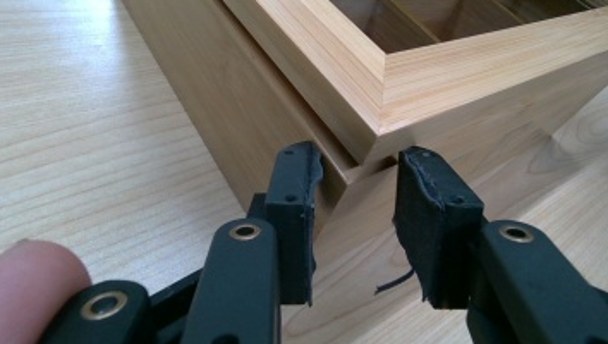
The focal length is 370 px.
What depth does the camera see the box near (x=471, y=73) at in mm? I'd say 102 millimeters.
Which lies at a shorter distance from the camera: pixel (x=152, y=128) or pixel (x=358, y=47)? Pixel (x=358, y=47) is closest.
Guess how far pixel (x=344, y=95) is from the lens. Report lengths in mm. Maybe 83 millimeters.
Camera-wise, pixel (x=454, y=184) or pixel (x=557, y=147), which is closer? Pixel (x=454, y=184) is closer.
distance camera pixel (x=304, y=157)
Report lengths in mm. Roughly 88 millimeters from the viewpoint.
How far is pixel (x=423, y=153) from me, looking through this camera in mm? I'd say 89 millimeters.
